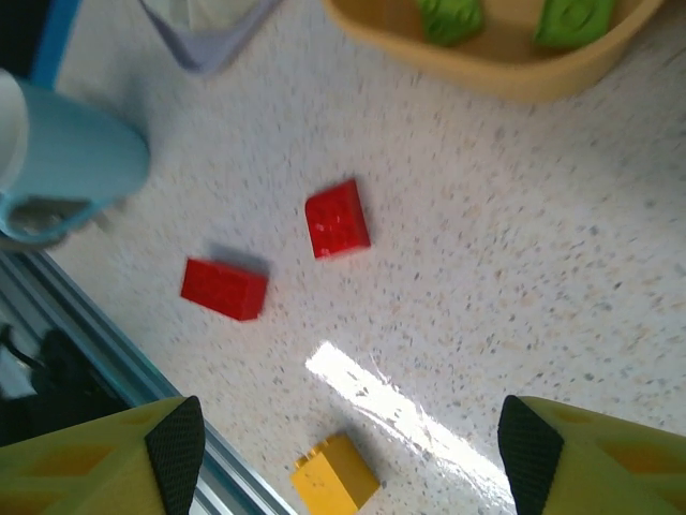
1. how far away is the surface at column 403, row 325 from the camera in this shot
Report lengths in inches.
About 10.2 in.
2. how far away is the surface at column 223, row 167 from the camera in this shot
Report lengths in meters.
About 0.331 m.
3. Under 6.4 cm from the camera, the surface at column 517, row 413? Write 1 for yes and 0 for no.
0
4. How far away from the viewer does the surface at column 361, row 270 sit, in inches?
About 10.7 in.
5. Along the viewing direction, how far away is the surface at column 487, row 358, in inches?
About 9.2 in.
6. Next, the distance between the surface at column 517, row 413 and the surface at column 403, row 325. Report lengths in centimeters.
About 17.4 cm.
